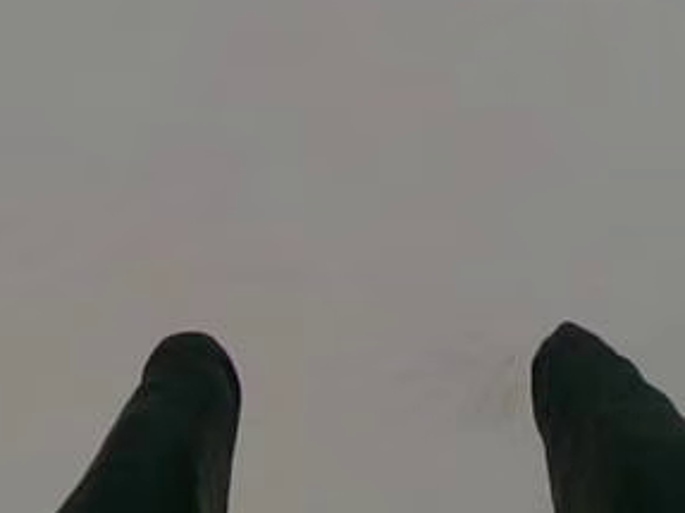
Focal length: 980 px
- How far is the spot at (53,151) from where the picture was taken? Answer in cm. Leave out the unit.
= 39.4
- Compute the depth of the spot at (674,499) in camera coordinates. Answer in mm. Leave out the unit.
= 74
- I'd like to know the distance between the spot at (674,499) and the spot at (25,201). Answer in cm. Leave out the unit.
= 34.5
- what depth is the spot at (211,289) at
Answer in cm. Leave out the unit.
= 34.6
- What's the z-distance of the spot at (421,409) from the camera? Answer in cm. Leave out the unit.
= 31.1
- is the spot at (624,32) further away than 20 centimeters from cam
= Yes
